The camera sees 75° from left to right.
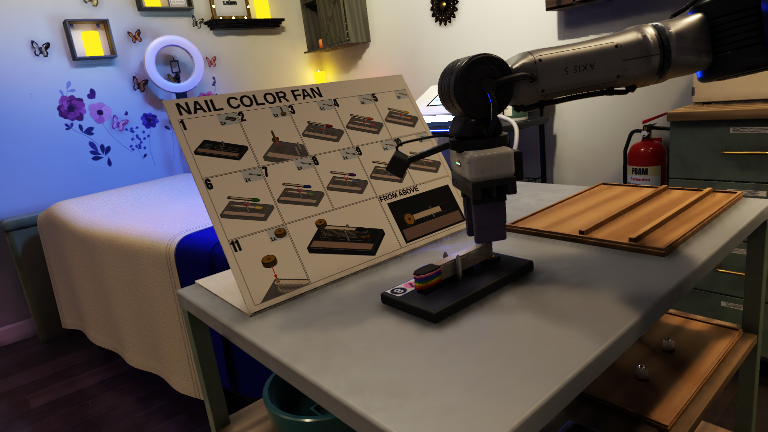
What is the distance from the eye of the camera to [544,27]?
2355 mm

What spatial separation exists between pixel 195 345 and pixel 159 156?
266.7 centimetres

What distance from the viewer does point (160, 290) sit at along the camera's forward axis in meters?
1.715

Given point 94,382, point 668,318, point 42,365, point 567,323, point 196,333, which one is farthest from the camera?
point 42,365

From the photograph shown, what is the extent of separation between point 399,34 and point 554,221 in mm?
2546

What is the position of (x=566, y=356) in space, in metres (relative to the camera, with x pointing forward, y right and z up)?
(0.439, 0.161, -0.124)

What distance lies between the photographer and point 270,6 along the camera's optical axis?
11.317 feet

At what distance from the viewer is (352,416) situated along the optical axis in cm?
40.9

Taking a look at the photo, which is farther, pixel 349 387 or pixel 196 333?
pixel 196 333

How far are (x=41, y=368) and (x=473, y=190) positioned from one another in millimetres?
2604

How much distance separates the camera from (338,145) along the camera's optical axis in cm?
76.3

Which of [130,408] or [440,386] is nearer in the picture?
[440,386]

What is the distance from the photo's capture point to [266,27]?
3369mm

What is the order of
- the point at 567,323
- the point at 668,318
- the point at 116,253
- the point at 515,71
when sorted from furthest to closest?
the point at 116,253 > the point at 668,318 > the point at 515,71 > the point at 567,323

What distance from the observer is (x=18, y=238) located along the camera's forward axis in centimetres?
248.5

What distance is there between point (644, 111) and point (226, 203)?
202.2 centimetres

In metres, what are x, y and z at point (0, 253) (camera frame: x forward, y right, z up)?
(2.622, -2.020, -0.198)

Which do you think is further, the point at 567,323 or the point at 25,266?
the point at 25,266

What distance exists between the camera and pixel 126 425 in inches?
72.41

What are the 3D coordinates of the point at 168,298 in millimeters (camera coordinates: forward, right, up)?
(1693, -733, -281)

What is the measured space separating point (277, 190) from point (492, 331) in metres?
0.347

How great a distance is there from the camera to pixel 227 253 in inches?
24.07

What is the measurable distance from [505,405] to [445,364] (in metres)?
0.077
